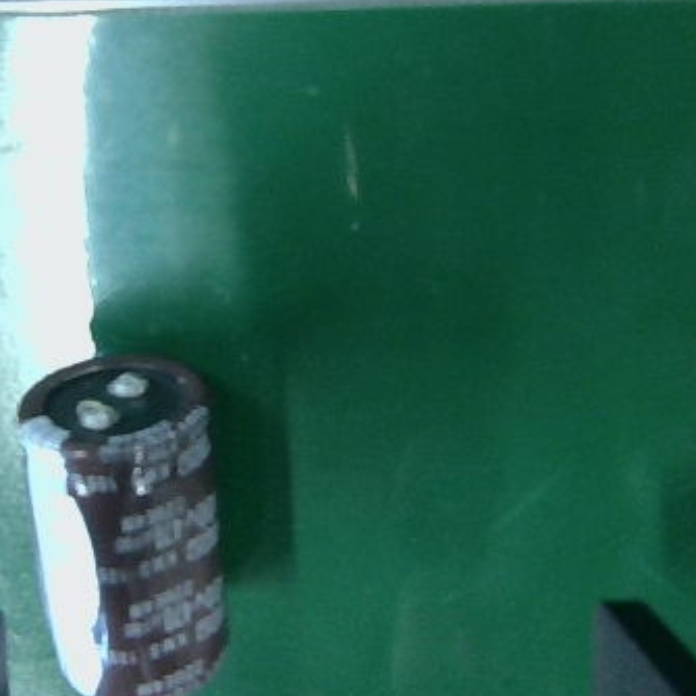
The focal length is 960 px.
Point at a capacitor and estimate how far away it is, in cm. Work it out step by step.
Location: (121, 480)
Endpoints: (37, 540), (217, 524)
Size in the image = sqrt((217 - 37)**2 + (540 - 524)**2) = 181 px
True size ~ 2.9 cm
Depth = focal length * true size / size in the image = 960 * 2.9 / 181 = 15.4 cm
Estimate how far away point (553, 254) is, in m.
0.138
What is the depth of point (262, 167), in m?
0.143
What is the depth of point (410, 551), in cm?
16.4
